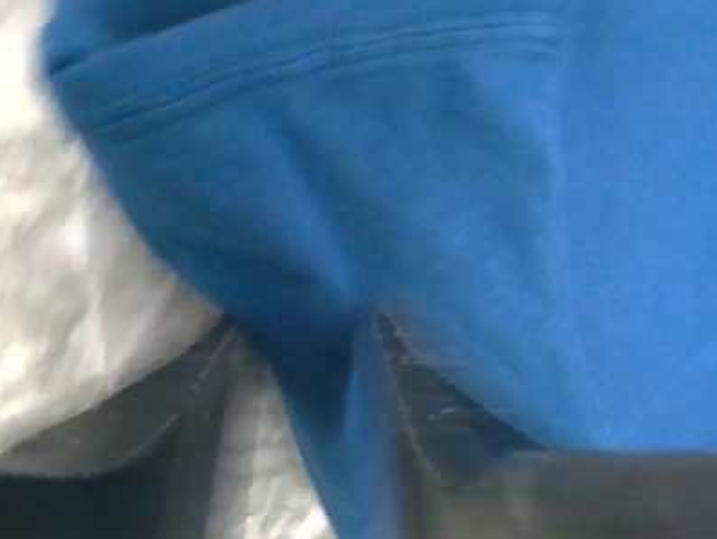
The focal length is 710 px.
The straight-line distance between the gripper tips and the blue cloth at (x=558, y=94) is 7.9 cm.
